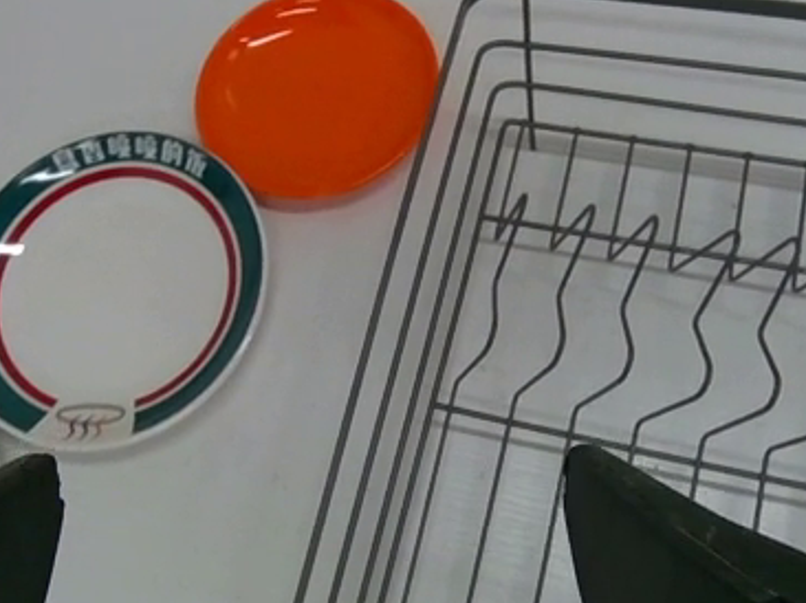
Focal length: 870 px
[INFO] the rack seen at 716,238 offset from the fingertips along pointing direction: 26.7cm
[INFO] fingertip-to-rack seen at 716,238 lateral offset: 20.9cm to the right
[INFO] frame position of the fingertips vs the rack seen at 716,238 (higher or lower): lower
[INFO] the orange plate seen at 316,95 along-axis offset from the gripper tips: 38.6cm
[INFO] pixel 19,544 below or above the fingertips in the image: below
